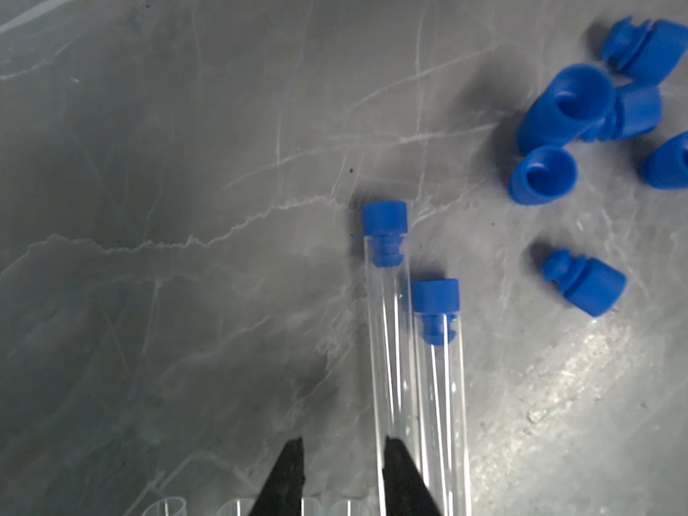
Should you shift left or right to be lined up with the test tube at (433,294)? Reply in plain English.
The side of the gripper that the test tube at (433,294) is on is the right.
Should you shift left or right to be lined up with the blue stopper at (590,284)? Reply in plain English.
The side of the gripper that the blue stopper at (590,284) is on is the right.
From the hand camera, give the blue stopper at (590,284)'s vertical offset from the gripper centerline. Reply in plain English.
In the gripper frame, the vertical correction needed to align with the blue stopper at (590,284) is 3.3 centimetres up.
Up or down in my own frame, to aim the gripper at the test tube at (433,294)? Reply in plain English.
For pointing at the test tube at (433,294), the required vertical shift in the tool frame is up.
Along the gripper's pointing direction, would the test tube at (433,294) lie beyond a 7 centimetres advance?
No.
